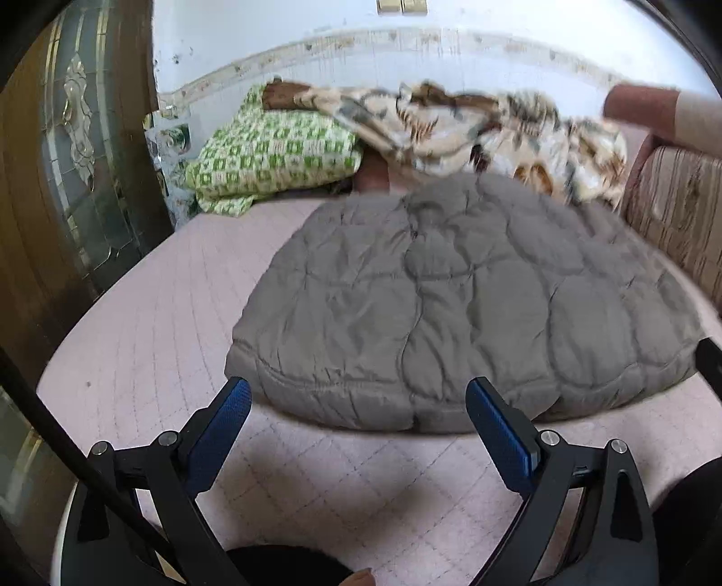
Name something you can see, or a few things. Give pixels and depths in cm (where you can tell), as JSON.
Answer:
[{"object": "wooden door", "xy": [67, 180]}, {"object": "pink quilted mattress", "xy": [158, 341], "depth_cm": 28.9}, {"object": "grey quilted padded garment", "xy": [451, 306], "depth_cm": 18.1}]

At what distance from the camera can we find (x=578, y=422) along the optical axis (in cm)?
16.7

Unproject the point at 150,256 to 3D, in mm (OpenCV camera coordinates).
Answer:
(-539, -114, 562)

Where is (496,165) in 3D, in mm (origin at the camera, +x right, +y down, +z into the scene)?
(338, -335, 574)

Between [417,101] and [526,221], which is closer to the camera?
[526,221]

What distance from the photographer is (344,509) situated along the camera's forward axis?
5.85 inches

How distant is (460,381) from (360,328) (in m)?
0.072

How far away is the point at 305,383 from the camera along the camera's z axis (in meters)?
0.164

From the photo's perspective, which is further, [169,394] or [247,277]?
[247,277]

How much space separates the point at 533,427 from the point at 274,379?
0.147m

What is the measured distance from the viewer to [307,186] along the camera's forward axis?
26.39 inches

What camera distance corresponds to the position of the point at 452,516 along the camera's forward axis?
135mm

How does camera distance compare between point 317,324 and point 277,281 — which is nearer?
point 317,324

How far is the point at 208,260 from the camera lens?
48.2 centimetres

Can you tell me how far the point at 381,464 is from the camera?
6.87 inches

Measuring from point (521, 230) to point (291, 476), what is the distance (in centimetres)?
27.6

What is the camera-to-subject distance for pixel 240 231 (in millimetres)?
581

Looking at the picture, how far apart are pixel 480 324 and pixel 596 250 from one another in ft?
0.652
